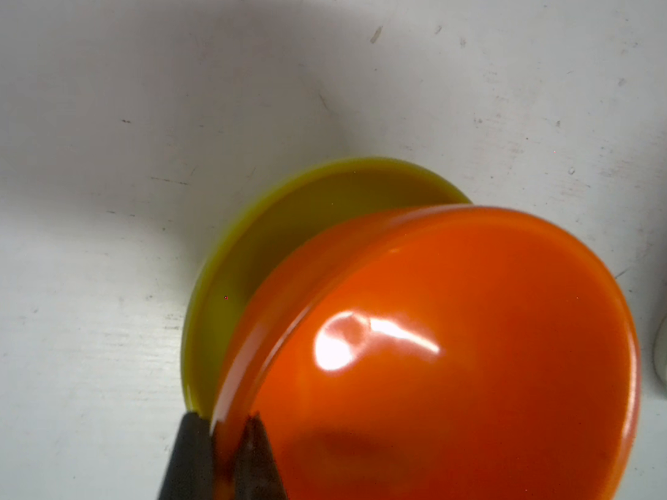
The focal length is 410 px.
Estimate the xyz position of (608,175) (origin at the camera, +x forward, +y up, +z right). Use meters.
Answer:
(0.249, 0.038, 0.134)

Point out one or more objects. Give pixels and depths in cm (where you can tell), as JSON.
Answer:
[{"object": "shiny orange bowl", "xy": [440, 384], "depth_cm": 15.4}, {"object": "smooth lime bowl", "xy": [256, 235]}]

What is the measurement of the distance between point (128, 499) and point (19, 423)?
0.059 m

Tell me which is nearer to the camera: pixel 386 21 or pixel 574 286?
pixel 574 286

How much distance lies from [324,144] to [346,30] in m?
0.045

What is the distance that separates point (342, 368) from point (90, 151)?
119 millimetres

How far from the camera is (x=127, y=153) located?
5.65 inches

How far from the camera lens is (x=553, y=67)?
0.219m

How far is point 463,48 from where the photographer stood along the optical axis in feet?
0.643

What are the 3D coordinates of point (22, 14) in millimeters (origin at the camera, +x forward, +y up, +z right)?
(117, 78, -108)

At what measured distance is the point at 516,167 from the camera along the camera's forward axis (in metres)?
0.224

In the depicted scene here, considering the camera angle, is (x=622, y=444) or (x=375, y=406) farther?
(x=375, y=406)

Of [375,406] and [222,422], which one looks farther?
[375,406]

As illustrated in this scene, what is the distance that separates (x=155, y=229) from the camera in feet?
0.510

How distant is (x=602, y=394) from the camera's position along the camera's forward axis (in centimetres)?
13.1

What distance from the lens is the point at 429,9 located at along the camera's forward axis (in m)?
0.184

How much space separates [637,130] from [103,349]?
0.278 metres

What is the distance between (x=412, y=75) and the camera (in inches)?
7.41
